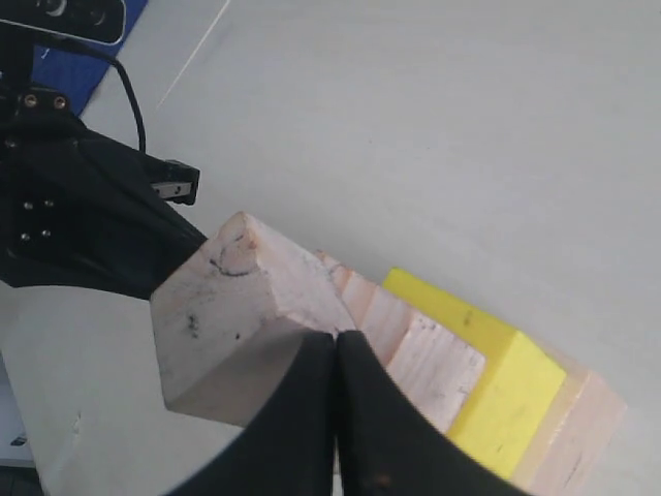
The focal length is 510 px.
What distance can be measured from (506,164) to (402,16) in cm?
23.0

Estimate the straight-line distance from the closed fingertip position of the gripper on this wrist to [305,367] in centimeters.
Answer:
2.5

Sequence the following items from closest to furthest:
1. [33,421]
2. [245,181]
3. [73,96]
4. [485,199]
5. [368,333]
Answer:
1. [368,333]
2. [485,199]
3. [245,181]
4. [33,421]
5. [73,96]

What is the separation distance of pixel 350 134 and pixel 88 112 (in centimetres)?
67.1

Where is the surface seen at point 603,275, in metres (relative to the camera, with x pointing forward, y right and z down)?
(0.297, 0.159, 0.027)

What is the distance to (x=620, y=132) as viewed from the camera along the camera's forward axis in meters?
0.328

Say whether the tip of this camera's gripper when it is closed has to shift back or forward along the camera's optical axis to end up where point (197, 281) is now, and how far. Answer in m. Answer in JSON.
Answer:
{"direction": "forward", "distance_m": 0.019}

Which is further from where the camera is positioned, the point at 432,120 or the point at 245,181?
the point at 245,181

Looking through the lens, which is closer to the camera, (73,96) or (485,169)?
(485,169)

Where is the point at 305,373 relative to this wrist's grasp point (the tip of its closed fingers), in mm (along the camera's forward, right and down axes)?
(-25, -6, -7)

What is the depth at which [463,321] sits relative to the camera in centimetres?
18.1

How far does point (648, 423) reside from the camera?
255mm

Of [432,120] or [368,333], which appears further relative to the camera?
[432,120]

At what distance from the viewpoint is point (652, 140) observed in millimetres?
314

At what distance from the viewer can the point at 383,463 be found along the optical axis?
0.068 m

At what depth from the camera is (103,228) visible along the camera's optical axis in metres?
0.209

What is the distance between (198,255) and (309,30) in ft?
1.724

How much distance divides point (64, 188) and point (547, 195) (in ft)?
0.931

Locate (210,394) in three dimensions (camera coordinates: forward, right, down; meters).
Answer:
(0.126, -0.029, 0.041)

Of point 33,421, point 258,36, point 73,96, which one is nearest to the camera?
point 33,421

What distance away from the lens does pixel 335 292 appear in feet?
0.493

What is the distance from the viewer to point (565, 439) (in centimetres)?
21.1

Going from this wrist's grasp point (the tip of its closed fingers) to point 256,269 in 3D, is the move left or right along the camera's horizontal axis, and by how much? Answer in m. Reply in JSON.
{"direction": "left", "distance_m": 0.020}

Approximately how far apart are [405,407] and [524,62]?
1.240ft

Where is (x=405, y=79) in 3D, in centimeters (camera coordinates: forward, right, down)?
(47.1, 7.1, -13.8)

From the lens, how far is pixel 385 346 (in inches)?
5.60

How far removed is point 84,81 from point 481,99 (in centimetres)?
90.9
